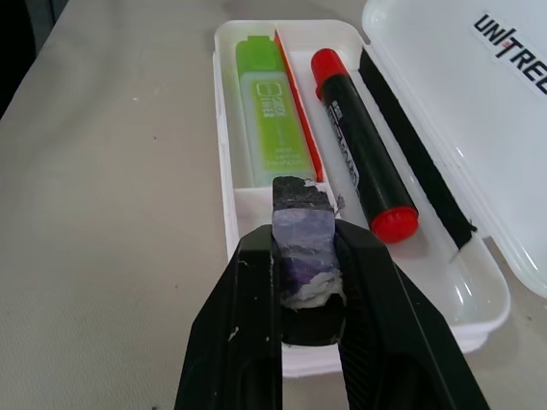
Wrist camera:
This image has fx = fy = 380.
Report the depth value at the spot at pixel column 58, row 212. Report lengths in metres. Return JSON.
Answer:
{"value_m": 0.156}
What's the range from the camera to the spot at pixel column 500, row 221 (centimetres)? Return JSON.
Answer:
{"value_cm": 13.7}
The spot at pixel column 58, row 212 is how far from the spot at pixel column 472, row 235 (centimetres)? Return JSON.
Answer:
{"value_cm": 16.7}
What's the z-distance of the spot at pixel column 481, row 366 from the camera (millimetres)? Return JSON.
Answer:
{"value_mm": 128}
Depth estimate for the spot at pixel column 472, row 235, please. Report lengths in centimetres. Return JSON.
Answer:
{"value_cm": 14.4}
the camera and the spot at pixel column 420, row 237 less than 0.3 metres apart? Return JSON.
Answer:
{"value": true}
